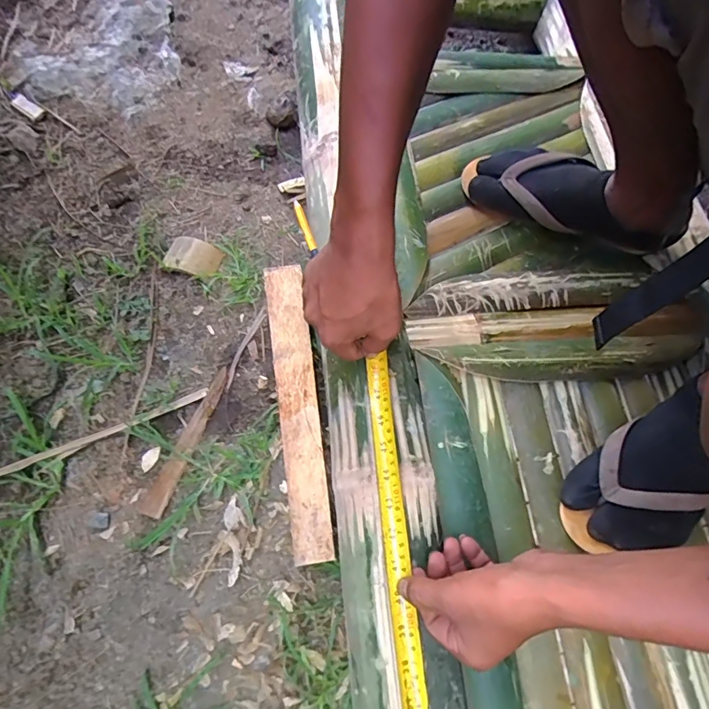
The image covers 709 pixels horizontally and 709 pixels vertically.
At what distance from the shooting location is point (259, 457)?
1.770ft

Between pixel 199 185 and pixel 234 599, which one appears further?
pixel 199 185

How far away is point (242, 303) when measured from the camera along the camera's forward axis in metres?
0.607

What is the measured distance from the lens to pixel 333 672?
18.21 inches

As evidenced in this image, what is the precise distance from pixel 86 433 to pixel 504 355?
0.488 metres

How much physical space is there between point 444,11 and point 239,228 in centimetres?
43.6

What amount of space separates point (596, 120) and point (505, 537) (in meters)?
0.579

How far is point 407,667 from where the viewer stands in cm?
37.8

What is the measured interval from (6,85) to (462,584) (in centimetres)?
93.1

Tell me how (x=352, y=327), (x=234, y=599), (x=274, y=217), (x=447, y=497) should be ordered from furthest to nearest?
(x=274, y=217)
(x=234, y=599)
(x=447, y=497)
(x=352, y=327)

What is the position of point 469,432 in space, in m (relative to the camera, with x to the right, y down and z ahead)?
(0.116, 0.078, 0.470)

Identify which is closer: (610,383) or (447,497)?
(447,497)

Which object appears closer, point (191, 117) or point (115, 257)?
point (115, 257)

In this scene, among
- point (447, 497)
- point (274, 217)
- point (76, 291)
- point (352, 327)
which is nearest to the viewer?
point (352, 327)

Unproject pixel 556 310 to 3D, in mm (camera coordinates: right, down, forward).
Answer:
(232, -51, 535)

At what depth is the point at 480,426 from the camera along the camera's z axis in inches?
18.88

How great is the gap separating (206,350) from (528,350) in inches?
15.25

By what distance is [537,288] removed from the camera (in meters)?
0.535

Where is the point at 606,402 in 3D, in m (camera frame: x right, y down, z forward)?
(0.279, 0.053, 0.513)

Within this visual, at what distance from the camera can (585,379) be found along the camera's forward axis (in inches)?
20.01

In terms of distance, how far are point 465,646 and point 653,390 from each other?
0.355 meters

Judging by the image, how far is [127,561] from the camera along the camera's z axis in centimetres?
49.6

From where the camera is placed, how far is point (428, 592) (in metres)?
0.349
